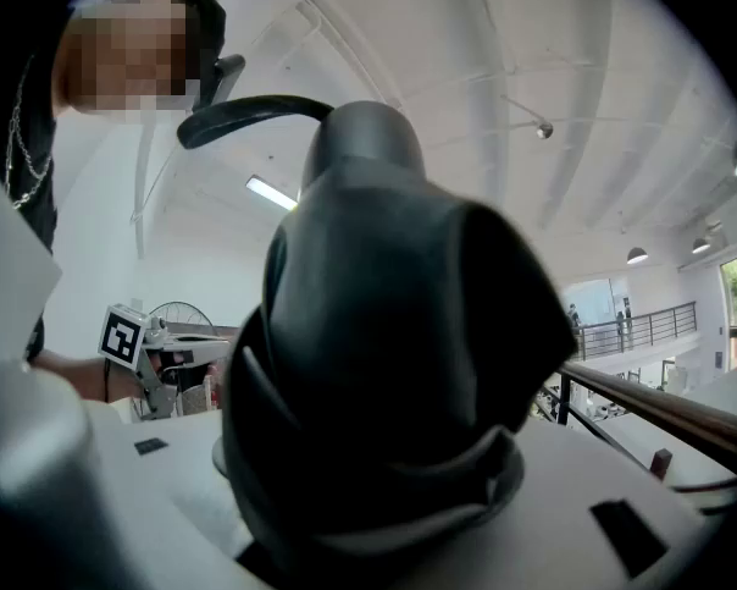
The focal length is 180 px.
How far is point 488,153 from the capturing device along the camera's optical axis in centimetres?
176.4

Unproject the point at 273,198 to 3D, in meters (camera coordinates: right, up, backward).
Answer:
(-0.947, 0.967, -1.609)

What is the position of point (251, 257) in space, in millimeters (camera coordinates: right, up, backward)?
(-1638, 533, -2320)

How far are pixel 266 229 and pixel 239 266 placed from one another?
662 millimetres

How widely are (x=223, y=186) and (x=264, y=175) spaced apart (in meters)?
0.515

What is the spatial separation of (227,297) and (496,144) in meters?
3.913

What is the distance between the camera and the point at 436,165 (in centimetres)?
204.1

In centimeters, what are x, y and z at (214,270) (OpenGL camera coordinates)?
(-189.2, 30.1, -186.8)

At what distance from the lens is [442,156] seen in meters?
1.905

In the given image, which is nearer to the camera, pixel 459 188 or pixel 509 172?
pixel 509 172

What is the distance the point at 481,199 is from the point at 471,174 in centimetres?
67.7

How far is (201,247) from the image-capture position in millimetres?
1694

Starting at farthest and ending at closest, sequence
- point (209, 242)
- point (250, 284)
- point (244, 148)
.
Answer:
point (250, 284) → point (209, 242) → point (244, 148)

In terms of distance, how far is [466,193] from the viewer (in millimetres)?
2518

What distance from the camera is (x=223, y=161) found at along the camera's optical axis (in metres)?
1.383

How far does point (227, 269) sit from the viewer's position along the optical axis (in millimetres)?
2025

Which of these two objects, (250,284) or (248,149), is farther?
(250,284)

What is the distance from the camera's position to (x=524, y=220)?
2998 millimetres

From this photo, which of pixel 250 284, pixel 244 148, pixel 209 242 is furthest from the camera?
pixel 250 284

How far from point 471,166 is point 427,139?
793mm

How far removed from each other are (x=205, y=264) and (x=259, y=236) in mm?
847

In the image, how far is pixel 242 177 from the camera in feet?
5.358
